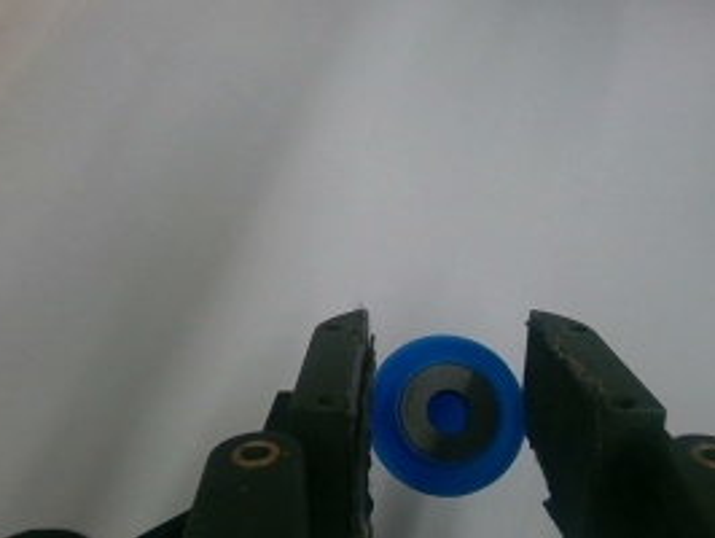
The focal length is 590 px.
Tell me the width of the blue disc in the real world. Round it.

Maybe 0.02 metres.

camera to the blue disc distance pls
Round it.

Estimated at 0.09 metres.

